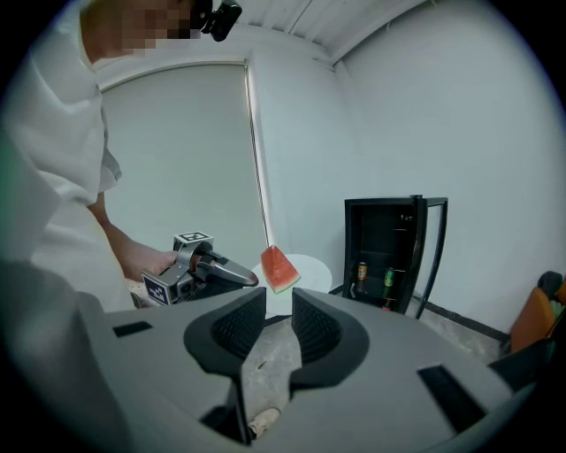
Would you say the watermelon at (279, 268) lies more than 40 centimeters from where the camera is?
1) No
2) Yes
1)
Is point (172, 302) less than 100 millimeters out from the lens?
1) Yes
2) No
2)
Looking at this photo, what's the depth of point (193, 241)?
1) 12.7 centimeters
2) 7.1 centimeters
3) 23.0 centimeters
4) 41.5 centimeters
3)
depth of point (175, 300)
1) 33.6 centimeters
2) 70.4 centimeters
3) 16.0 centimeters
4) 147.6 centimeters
3)
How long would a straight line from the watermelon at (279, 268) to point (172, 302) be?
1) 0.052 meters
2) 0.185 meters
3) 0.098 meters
2)
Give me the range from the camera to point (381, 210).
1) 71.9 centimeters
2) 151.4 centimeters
1)
